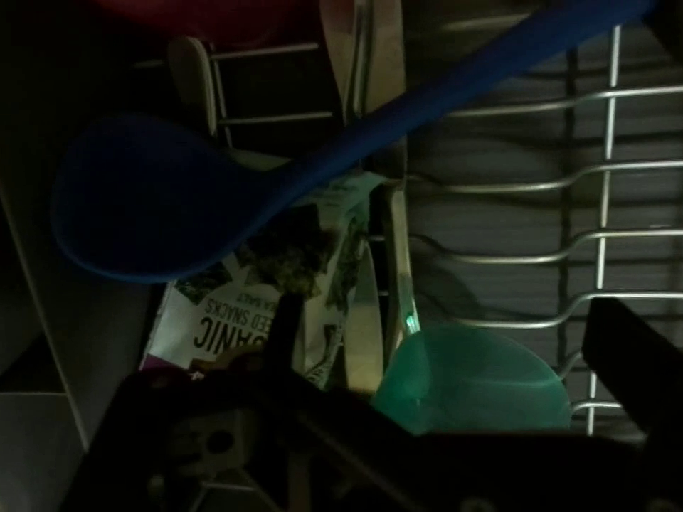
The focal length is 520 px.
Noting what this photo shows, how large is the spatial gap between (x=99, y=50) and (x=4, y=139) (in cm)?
7.4

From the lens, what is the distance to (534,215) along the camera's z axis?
26.0cm

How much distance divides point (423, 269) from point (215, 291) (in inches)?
4.42

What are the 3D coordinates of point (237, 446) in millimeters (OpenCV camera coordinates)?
(-23, 42, 115)

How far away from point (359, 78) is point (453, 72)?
61 millimetres

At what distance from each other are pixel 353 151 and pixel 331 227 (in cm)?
3.1

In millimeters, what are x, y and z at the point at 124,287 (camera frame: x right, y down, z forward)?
(-94, 14, 228)

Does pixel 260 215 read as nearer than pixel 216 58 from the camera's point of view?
Yes

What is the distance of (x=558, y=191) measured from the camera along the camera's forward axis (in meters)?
0.254

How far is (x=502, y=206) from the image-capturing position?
0.859 feet

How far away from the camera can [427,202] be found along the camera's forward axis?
268 mm

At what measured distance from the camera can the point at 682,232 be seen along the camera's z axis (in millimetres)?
224

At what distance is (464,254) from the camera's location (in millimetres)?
274

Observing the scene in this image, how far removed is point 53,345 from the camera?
0.190m

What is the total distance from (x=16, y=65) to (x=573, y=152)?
23.2 centimetres

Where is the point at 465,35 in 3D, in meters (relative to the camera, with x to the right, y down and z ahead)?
(0.057, -0.101, 0.238)

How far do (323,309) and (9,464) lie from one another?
158 millimetres

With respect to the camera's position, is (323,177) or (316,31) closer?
(323,177)

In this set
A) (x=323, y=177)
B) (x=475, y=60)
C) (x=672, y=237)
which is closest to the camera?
(x=475, y=60)

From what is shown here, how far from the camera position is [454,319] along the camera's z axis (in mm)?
289

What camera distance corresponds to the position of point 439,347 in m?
0.244

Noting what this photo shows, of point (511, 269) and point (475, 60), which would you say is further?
point (511, 269)

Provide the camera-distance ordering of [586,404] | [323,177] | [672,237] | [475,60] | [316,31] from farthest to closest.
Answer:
[586,404]
[672,237]
[316,31]
[323,177]
[475,60]
